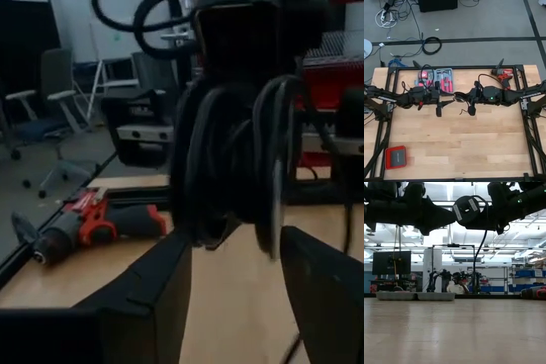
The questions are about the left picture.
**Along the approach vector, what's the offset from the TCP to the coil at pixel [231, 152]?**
roughly 2.4 centimetres

